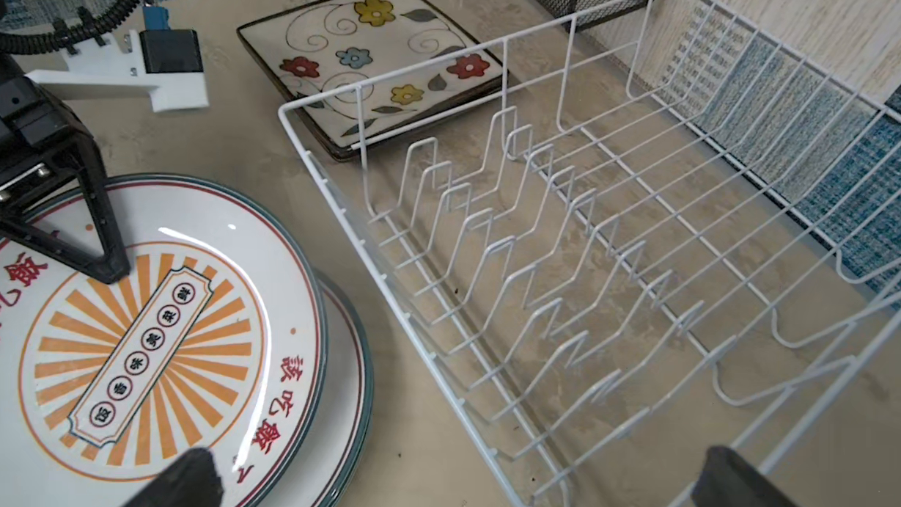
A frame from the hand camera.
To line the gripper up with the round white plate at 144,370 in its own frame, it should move 0.18 m left and 0.13 m down.
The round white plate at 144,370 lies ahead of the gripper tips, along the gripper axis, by 0.16 m.
